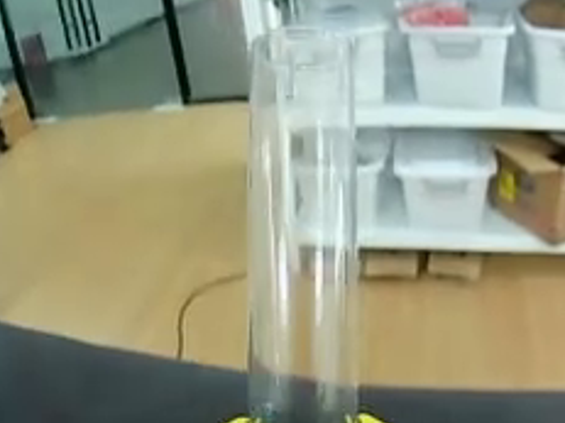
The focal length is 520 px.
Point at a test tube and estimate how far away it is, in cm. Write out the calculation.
Position in the image: (302, 91)
Edges: (253, 418), (353, 418)
Size in the image = 353 - 253 = 100 px
Physical size ~ 1.9 cm
Distance from the camera = focal length * physical size / size in the image = 520 * 1.9 / 100 = 9.9 cm
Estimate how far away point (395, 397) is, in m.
0.39
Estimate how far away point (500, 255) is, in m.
1.75
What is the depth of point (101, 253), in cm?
208.3
